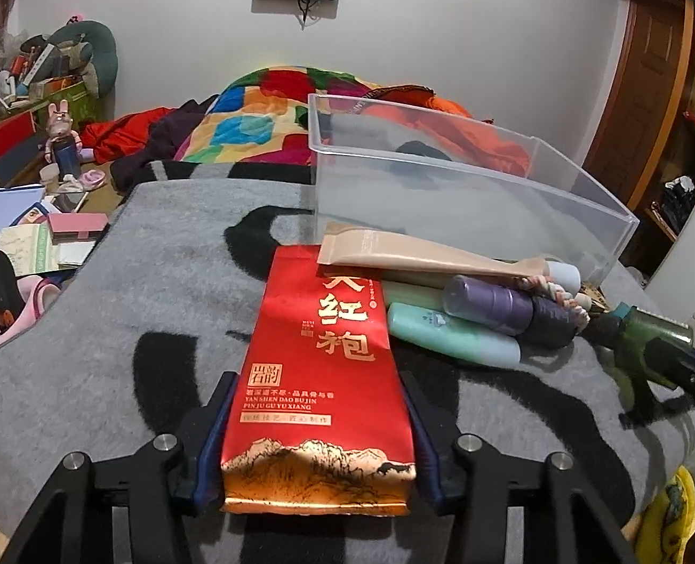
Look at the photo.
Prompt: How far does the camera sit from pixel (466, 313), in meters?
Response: 0.143m

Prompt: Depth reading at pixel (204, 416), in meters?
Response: 0.082m

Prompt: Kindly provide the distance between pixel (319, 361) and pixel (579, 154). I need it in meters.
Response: 2.682m

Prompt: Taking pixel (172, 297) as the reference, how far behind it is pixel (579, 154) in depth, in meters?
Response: 1.714m

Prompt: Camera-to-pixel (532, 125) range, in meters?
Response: 1.748m

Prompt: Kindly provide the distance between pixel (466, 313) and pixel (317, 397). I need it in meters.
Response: 0.083m

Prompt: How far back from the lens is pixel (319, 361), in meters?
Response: 0.109m

